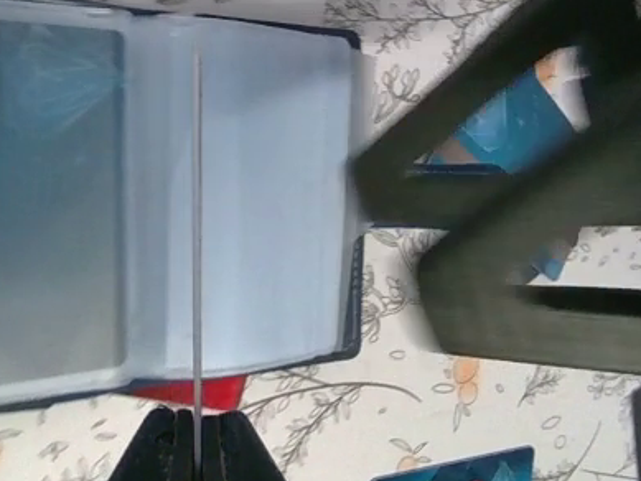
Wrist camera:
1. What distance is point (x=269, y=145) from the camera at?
About 197 millimetres.
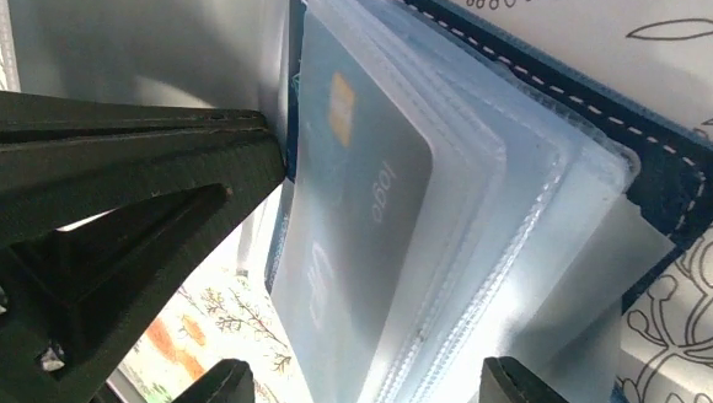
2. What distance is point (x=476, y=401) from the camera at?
About 106 millimetres.
